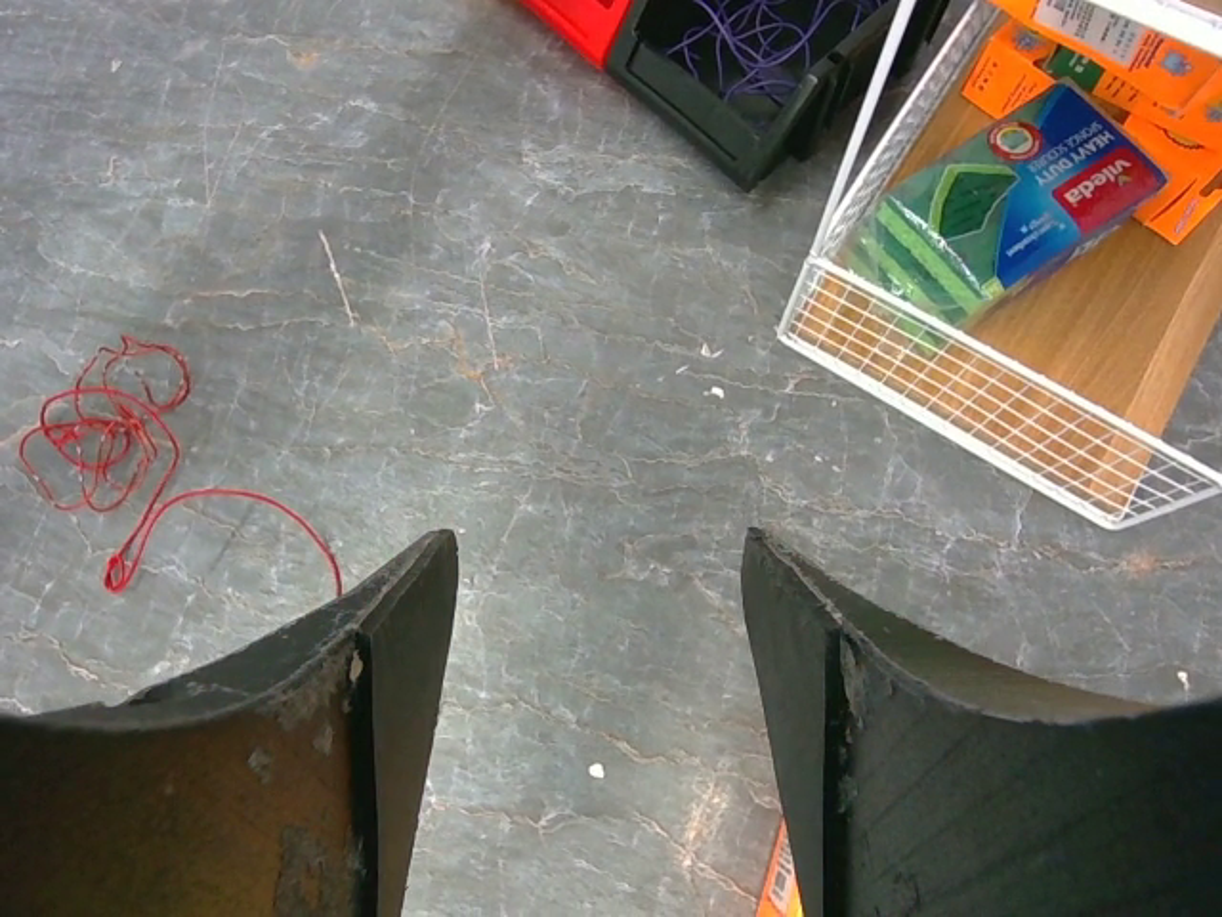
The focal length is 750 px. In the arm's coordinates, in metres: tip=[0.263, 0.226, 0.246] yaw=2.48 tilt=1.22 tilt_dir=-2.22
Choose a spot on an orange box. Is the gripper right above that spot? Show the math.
Orange box: at (1165, 67)
Where the gripper would land: (620, 650)
Offset right in the picture ≈ 0.244 m
Offset up in the picture ≈ 0.230 m
Picture right, in the arm's axes = (cos(yaw), sin(yaw)) = (cos(2.48), sin(2.48)) = (-0.789, 0.614)
Picture up, in the arm's axes = (-sin(yaw), cos(yaw)) = (-0.614, -0.789)
Move = offset right * picture right + offset up * picture up = 0.244 * (-0.789, 0.614) + 0.230 * (-0.614, -0.789) = (-0.334, -0.032) m
New position = tip + move = (0.263, 0.226) + (-0.334, -0.032) = (-0.071, 0.194) m
Distance to move = sqrt((-0.334)^2 + (-0.032)^2) = 0.336 m
Lined up (within 0.02 m)? 0.336 >= 0.02, so no
